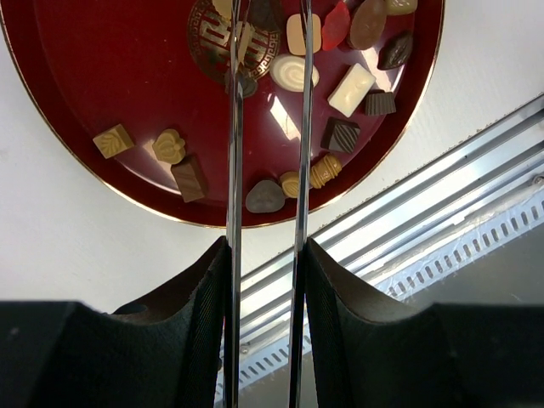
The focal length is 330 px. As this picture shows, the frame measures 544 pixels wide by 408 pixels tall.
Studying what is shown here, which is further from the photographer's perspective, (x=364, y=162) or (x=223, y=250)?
(x=364, y=162)

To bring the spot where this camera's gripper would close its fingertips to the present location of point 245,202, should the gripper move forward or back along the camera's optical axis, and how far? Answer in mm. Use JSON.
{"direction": "forward", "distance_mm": 139}

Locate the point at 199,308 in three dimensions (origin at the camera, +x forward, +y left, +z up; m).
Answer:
(0.078, 0.017, -0.024)

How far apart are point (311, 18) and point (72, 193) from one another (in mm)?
244

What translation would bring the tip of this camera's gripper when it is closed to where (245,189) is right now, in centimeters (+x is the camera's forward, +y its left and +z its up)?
(14.9, 2.1, 3.3)

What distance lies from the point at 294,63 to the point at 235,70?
0.045 metres

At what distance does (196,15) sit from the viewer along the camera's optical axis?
241 mm

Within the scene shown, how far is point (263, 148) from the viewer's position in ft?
0.938

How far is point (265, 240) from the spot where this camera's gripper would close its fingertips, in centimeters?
17.7

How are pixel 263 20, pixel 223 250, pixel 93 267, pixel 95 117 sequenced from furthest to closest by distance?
pixel 93 267 → pixel 95 117 → pixel 263 20 → pixel 223 250

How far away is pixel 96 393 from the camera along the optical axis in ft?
0.125

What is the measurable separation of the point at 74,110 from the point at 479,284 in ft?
1.428

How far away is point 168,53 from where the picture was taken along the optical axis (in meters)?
0.250

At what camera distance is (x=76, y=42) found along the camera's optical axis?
24.2cm

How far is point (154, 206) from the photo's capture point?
0.276m

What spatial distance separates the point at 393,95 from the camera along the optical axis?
264mm

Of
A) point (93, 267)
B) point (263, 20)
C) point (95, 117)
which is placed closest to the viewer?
point (263, 20)

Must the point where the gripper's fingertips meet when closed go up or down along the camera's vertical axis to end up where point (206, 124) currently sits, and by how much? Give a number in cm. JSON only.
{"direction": "up", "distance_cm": 8.5}

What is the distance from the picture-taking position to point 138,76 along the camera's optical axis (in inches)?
10.04

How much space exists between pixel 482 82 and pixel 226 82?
0.218m

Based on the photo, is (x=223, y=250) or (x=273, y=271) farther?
(x=273, y=271)

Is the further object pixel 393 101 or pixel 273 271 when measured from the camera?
pixel 273 271

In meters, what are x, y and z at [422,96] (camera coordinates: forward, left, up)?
(0.255, -0.115, 0.084)

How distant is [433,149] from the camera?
30.4cm

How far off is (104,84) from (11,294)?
0.763ft

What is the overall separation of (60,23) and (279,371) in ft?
1.309

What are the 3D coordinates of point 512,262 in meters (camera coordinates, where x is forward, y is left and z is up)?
(0.363, -0.263, -0.062)
